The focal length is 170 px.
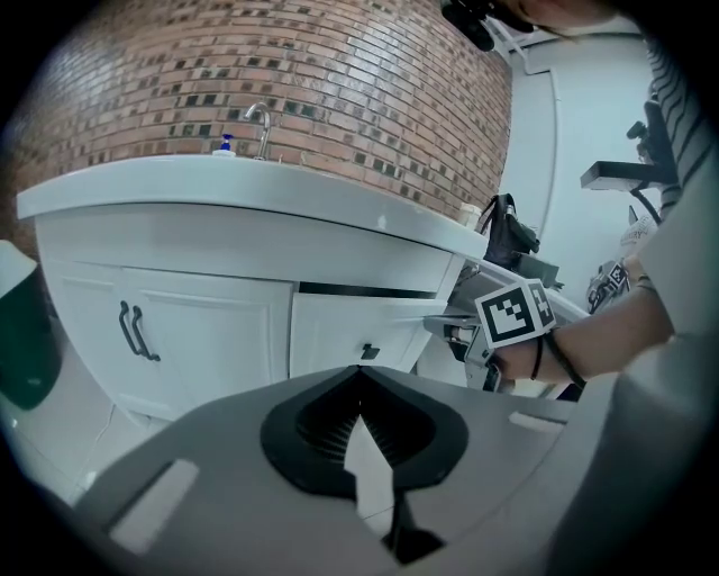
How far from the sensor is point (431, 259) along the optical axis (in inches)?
11.95

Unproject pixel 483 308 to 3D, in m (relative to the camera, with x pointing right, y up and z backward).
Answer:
(0.152, -0.029, -0.182)

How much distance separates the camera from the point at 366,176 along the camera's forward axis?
63.7 centimetres

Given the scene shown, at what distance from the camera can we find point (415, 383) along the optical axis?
82mm

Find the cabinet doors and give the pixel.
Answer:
[190, 339]

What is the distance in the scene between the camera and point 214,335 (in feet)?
0.733

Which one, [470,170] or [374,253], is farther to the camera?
[470,170]

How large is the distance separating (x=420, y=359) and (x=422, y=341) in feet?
1.861

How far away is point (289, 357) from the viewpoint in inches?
11.52

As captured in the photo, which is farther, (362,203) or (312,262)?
(312,262)

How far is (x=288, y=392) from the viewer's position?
0.070 m

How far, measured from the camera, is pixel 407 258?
28.3cm

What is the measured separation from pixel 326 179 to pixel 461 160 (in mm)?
1033

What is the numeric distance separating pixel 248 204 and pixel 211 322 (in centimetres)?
19.7

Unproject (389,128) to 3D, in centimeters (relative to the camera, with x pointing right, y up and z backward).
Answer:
(12.2, 66.9, -56.8)

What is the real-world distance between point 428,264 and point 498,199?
0.673 meters

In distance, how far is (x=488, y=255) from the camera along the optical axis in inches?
26.72

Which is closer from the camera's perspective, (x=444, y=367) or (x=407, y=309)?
(x=407, y=309)
